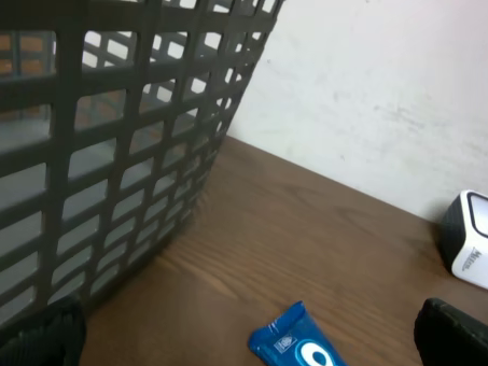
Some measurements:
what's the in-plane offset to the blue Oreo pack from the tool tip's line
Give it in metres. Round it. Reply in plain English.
To line the gripper up with the blue Oreo pack, it should move 0.03m to the right and 0.16m down.
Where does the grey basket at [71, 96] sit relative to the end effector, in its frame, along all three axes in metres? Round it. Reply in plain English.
In the tool frame, the grey basket is offset from the fingertips by 0.06m to the left, 0.05m up and 0.05m forward.
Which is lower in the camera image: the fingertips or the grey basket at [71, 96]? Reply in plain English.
The fingertips are lower in the camera image.
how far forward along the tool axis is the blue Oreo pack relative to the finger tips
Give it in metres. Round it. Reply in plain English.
The forward distance from the fingertips along the gripper's axis to the blue Oreo pack is 0.12m.
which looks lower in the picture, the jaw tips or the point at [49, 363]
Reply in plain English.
In the picture, the point at [49, 363] appears lower than the jaw tips.
